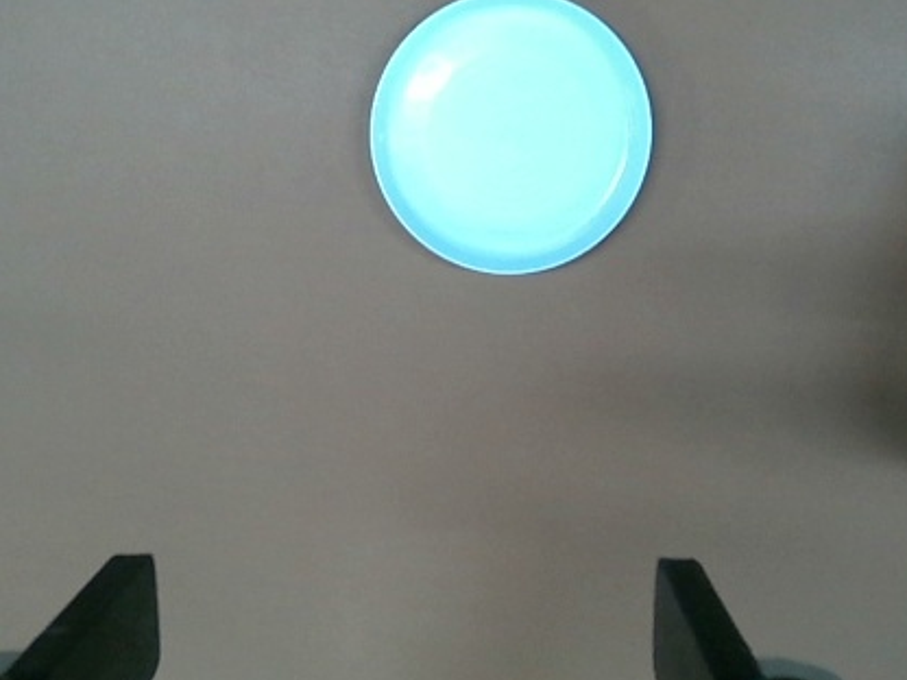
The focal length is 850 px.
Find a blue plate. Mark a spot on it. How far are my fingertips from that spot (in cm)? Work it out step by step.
Where the fingertips would meet: at (405, 605), depth ≈ 16.4 cm
Blue plate: at (511, 103), depth ≈ 56.5 cm
Forward = object depth - fingertip depth = 56.5 - 16.4 = 40.1 cm
Right of the fingertips ≈ 4.6 cm
Down from the fingertips ≈ -18.4 cm
Straight-line distance = √(forward² + right² + down²) = √(40.1² + 4.6² + (-18.4)²) = 44.4 cm
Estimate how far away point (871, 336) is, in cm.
57.9
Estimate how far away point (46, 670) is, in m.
0.12
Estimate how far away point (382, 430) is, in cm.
61.6
